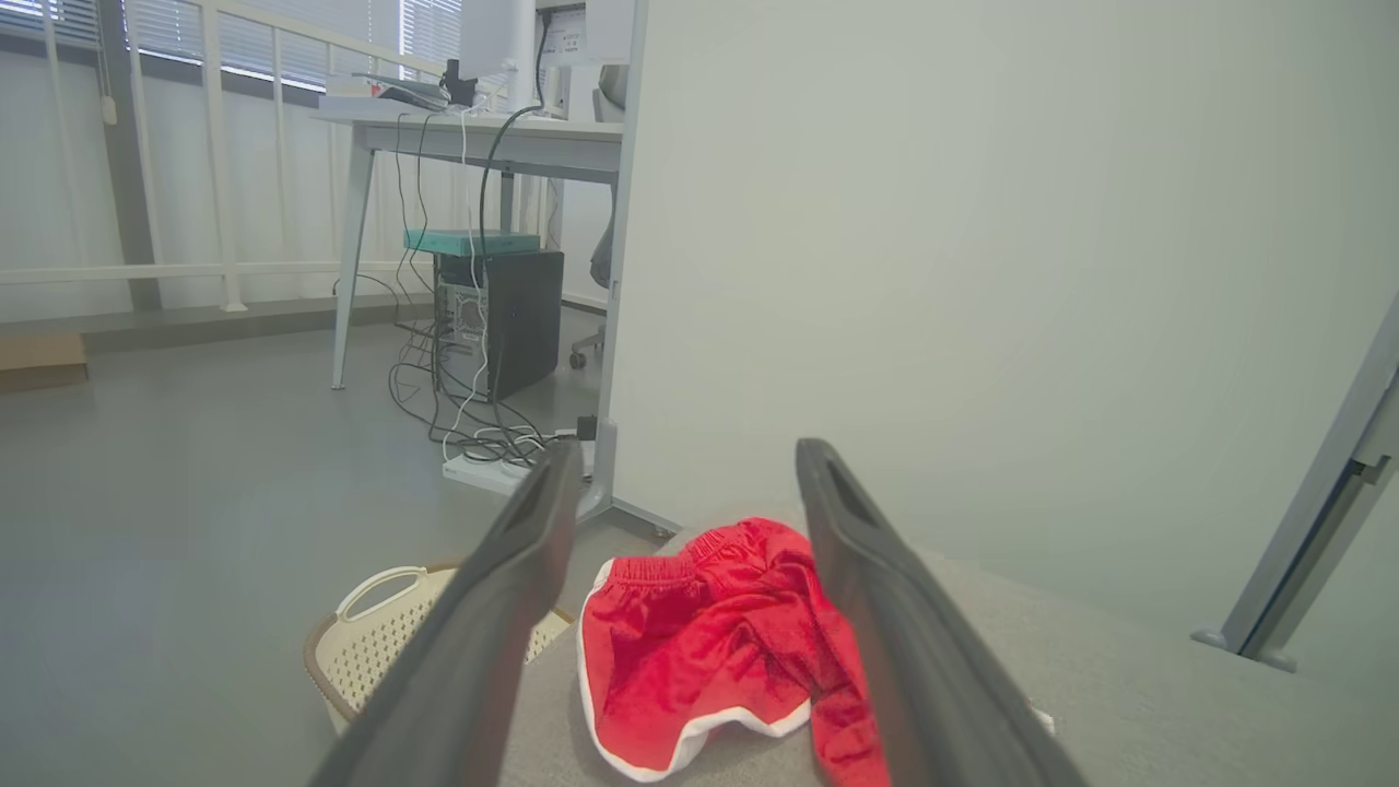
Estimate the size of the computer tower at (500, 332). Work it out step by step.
Real size: about 45.4 cm
Endpoints: (498, 253), (502, 398)
Size in the image = sqrt((502 - 498)^2 + (398 - 253)^2) = 145 px
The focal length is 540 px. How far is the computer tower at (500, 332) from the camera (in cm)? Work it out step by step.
Distance from the camera = focal length * real size / size in the image = 540 * 45.4 / 145 = 169.1 cm
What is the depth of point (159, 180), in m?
1.66
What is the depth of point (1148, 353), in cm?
60.7
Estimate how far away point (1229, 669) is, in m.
0.37
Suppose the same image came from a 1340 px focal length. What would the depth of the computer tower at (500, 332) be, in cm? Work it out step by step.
Distance from the camera = focal length * real size / size in the image = 1340 * 45.4 / 145 = 419.6 cm
